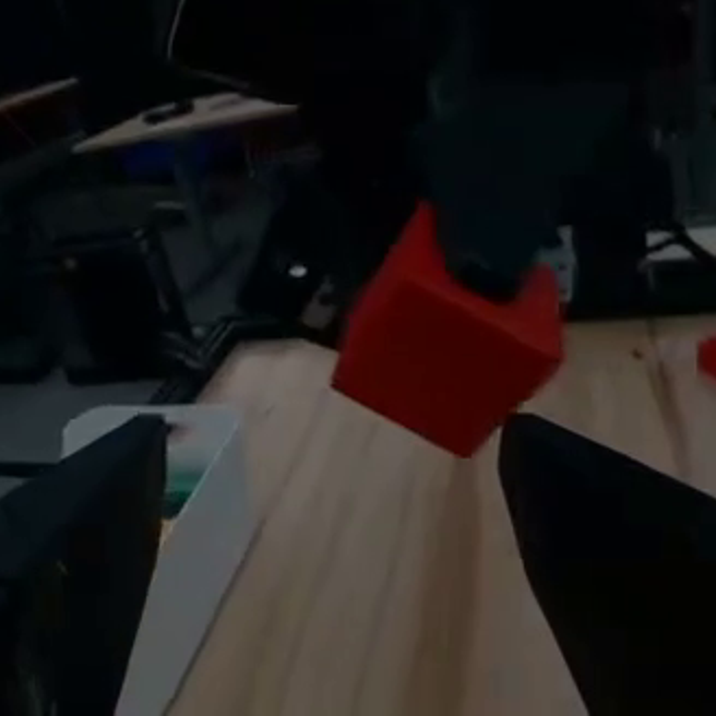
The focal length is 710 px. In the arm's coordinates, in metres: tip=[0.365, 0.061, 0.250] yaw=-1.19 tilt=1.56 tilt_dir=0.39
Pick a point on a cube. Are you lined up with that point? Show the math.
Cube: at (448, 335)
Where the gripper would land if it went straight down: below the picture
Offset right in the picture ~ 0.019 m
Offset up in the picture ~ 0.013 m
Picture right, in the arm's axes = (cos(yaw), sin(yaw)) = (cos(-1.19), sin(-1.19)) = (0.372, -0.928)
Picture up, in the arm's axes = (-sin(yaw), cos(yaw)) = (0.928, 0.372)
Move = offset right * picture right + offset up * picture up = 0.019 * (0.372, -0.928) + 0.013 * (0.928, 0.372) = (0.019, -0.013) m
Goal = tip + move = (0.365, 0.061) + (0.019, -0.013) = (0.384, 0.048) m
Distance to move = sqrt(0.019**2 + (-0.013)**2) = 0.023 m
Lined up (within 0.02 m)? 0.023 >= 0.02, so no
